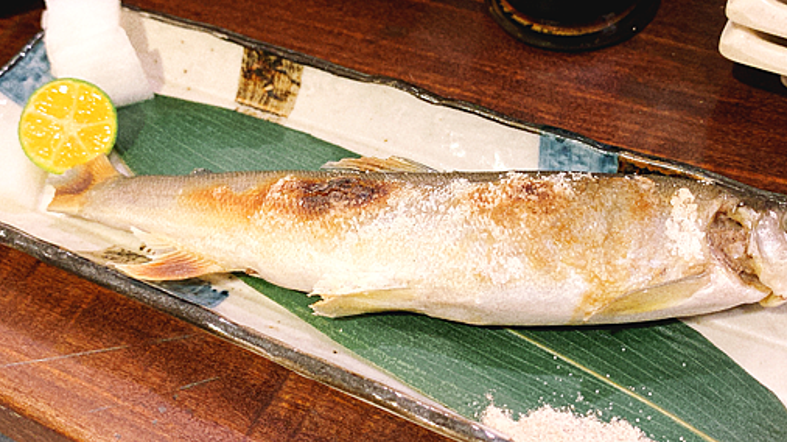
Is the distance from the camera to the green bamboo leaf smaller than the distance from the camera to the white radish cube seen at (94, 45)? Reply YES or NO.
YES
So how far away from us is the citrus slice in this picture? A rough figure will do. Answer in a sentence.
I'd say 267mm.
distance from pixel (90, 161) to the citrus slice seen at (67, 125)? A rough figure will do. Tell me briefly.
~13mm
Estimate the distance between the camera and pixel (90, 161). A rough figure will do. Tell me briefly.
About 263mm.
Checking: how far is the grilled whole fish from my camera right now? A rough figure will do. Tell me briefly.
Looks like 226mm.
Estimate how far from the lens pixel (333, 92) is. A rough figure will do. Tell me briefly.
Depth: 280mm.
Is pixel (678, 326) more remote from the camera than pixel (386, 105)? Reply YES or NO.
NO
